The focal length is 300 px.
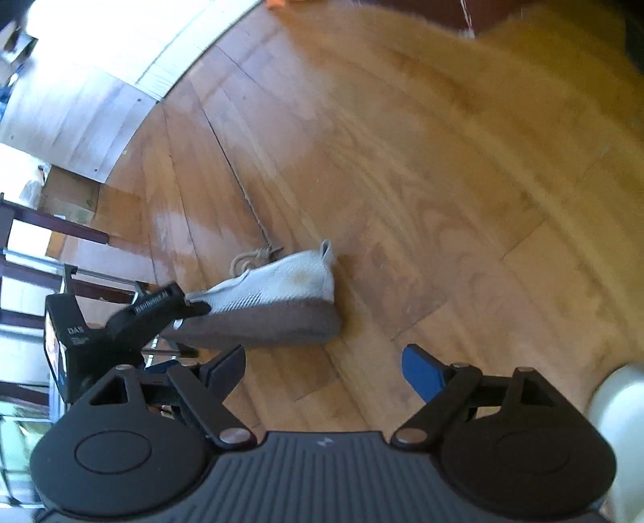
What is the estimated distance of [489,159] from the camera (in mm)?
264

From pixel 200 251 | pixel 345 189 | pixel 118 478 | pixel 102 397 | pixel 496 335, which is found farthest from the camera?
pixel 200 251

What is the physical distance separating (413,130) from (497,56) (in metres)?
0.176

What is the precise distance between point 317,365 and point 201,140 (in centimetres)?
54.4

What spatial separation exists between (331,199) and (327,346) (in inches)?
6.90

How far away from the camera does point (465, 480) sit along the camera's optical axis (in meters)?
0.041

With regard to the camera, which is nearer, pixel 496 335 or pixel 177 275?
pixel 496 335

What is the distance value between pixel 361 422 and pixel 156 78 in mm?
1184

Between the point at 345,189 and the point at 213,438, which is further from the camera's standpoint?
the point at 345,189

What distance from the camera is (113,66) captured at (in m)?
0.641

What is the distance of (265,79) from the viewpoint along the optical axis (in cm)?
50.7

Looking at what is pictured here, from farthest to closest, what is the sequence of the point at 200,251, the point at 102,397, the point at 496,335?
the point at 200,251
the point at 496,335
the point at 102,397

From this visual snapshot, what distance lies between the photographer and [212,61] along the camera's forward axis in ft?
2.303

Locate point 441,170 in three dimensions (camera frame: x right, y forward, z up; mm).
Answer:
(128, 292, 115)

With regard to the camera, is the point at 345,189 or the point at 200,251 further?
the point at 200,251

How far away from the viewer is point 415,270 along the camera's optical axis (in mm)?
292

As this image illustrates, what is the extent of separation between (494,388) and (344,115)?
1.308ft

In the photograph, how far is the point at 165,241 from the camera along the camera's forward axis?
1.880ft

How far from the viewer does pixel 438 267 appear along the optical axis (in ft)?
0.916

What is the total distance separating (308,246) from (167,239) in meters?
0.370

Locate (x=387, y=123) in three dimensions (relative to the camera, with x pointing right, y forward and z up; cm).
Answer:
(8.2, 33.8, 19.4)

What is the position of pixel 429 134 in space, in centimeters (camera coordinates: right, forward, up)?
(12.4, 30.5, 16.6)

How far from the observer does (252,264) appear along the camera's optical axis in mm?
413
